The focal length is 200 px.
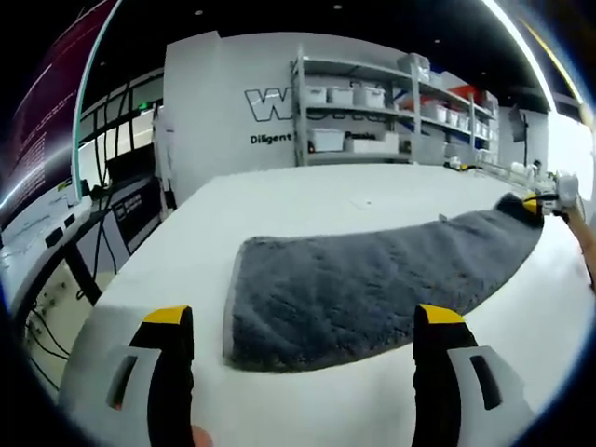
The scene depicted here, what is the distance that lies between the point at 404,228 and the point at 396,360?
22.2 centimetres

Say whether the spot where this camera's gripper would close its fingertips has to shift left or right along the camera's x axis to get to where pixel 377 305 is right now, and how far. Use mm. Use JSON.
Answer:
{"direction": "right", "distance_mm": 70}

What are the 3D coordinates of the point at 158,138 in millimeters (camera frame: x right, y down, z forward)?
(-1613, -956, 1637)

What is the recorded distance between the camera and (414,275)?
0.188m

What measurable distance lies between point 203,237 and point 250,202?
0.184m

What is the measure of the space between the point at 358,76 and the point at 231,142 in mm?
1974

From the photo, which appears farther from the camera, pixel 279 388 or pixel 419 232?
pixel 419 232

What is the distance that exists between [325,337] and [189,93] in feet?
9.034

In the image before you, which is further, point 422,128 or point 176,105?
point 422,128

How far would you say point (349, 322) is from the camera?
143mm

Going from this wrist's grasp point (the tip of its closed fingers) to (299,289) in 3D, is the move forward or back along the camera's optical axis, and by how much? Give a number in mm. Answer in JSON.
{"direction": "forward", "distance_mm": 55}

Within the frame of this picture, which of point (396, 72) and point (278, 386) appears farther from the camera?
point (396, 72)

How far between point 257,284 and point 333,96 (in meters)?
2.272

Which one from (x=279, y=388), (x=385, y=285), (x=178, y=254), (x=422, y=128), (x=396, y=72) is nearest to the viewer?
(x=279, y=388)

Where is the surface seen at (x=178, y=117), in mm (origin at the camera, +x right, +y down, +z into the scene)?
(-1531, -1303, 1832)

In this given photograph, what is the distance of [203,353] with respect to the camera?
12.1 centimetres

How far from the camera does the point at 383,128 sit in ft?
8.411

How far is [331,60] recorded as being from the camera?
158.4 cm

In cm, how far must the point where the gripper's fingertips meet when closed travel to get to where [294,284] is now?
6.1

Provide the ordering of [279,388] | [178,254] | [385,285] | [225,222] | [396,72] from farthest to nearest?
[396,72], [225,222], [178,254], [385,285], [279,388]

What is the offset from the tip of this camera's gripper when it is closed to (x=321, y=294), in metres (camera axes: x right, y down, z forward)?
(0.020, 0.015, 0.050)

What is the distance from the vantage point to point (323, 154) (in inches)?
82.04

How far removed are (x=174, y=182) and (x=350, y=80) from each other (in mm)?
2748

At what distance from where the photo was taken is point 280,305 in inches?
6.34

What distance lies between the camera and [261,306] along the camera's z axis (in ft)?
0.522

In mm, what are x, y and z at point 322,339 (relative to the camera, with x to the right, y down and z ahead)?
(15, 87, 130)

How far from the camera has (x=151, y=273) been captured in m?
0.216
